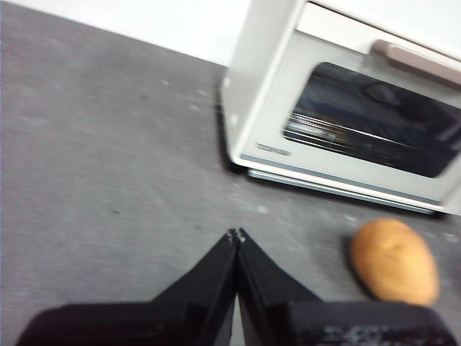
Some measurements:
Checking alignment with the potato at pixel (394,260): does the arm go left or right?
Hmm, right.

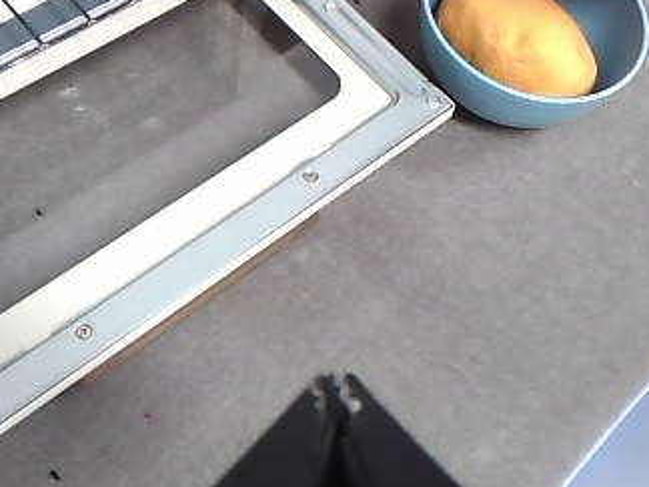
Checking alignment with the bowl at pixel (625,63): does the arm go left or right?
Hmm, right.

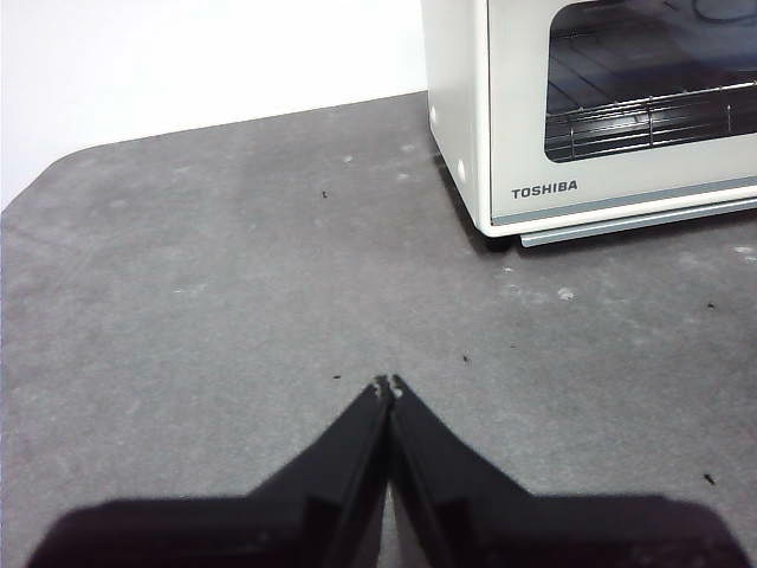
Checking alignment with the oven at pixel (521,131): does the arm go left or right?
Hmm, right.

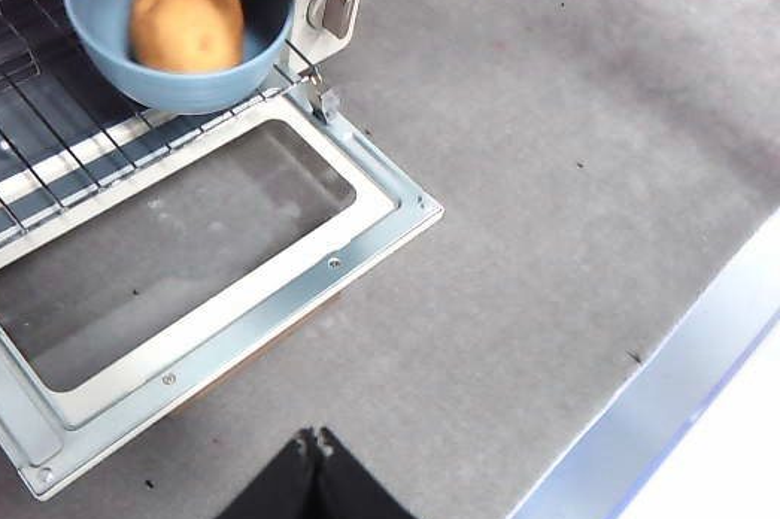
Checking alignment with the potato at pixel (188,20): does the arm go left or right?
Hmm, left.

